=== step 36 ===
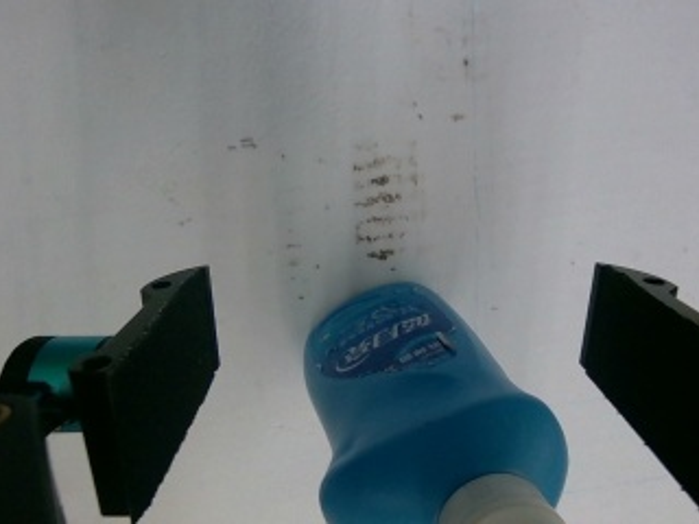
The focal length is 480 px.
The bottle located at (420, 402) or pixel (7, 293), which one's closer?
The bottle located at (420, 402)

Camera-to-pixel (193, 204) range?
Approximately 27.6 cm

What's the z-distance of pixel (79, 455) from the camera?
Approximately 29.5 cm

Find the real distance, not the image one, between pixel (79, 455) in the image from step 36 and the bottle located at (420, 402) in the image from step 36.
Approximately 24.6 cm

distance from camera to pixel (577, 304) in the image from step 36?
Approximately 31.9 cm

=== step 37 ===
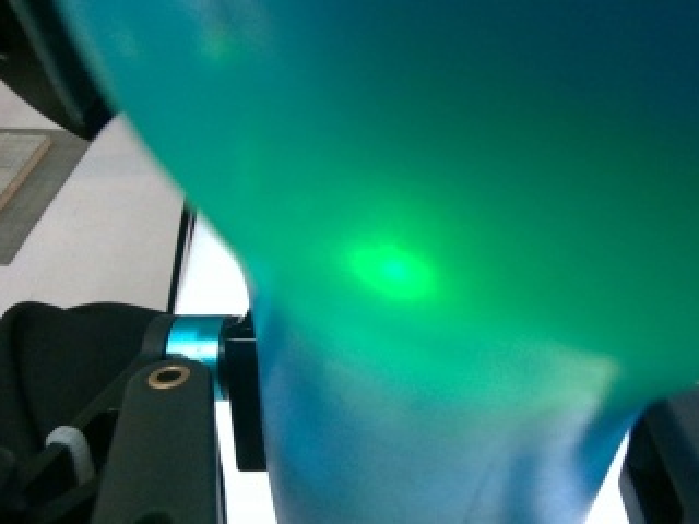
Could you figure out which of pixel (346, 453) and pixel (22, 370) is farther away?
Pixel (22, 370)

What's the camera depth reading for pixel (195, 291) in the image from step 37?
Approximately 24.3 cm

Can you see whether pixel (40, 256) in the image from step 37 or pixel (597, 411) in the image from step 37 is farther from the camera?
Pixel (40, 256) in the image from step 37

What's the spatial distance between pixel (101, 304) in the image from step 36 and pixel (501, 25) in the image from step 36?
Approximately 28.9 cm

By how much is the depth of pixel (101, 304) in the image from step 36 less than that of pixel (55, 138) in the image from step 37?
131.9 cm

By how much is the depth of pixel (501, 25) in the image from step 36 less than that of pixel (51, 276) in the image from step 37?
88.6 cm

